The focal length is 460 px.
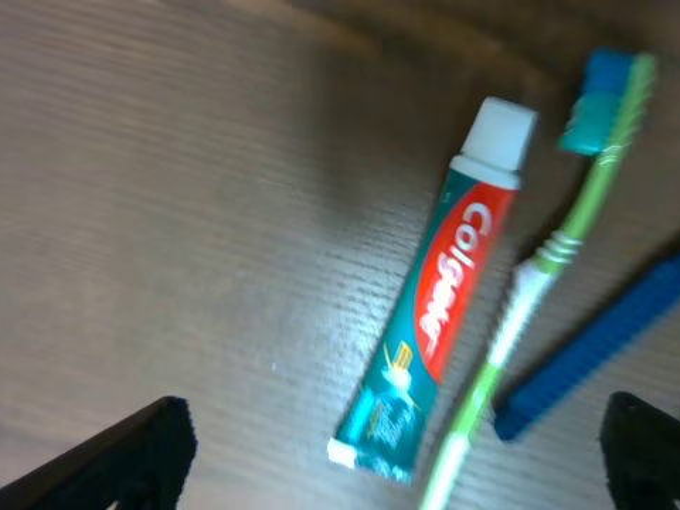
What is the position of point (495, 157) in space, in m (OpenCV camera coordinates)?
(0.046, -0.029, 0.133)

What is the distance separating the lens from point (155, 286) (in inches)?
7.54

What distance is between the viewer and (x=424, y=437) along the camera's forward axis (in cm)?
18.1

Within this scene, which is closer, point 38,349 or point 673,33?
point 673,33

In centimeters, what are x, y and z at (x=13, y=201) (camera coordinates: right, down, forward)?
(-13.0, -2.1, 19.6)

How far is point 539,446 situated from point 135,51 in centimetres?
21.0

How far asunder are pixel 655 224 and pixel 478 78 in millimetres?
77

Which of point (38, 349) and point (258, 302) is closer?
point (258, 302)

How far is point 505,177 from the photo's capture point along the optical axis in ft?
0.44

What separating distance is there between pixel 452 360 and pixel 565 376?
0.04m

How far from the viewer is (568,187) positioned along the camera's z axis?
0.15 meters

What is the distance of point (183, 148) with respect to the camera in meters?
0.17

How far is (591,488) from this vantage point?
0.560 ft

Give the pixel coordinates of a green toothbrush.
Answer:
[539, 262]

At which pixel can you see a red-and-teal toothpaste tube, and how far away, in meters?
(434, 289), 0.147 meters

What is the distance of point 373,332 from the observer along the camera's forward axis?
175mm

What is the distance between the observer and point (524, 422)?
16.4 cm

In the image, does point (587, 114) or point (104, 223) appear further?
point (104, 223)

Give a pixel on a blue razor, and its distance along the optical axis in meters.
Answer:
(625,333), 0.149 meters
